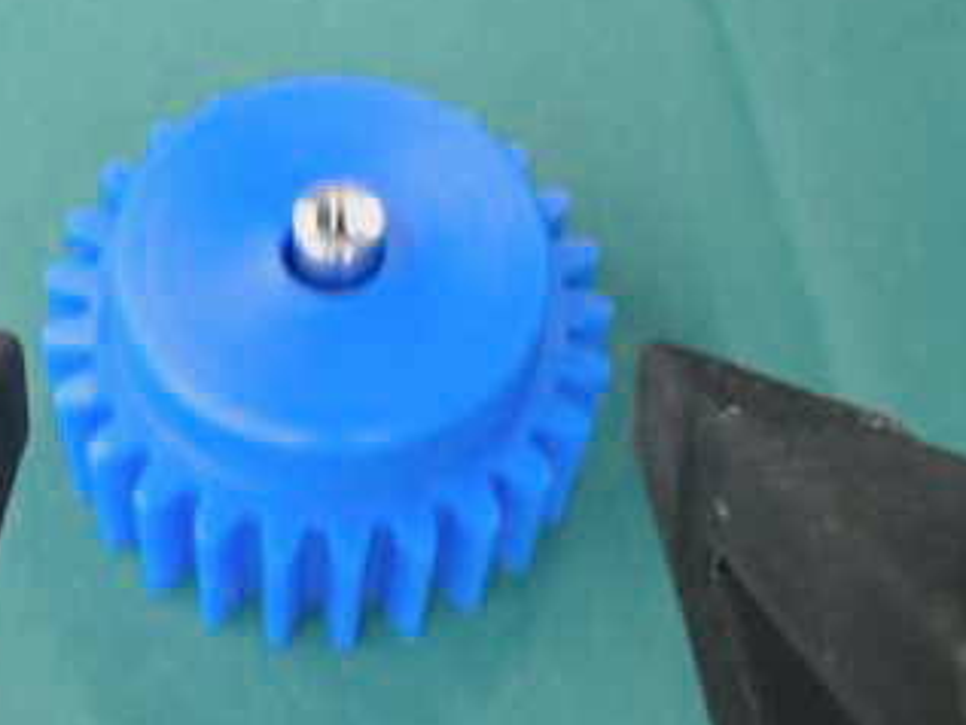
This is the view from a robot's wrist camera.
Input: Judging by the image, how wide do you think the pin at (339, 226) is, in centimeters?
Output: 1.2
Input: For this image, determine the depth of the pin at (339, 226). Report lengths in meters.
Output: 0.258
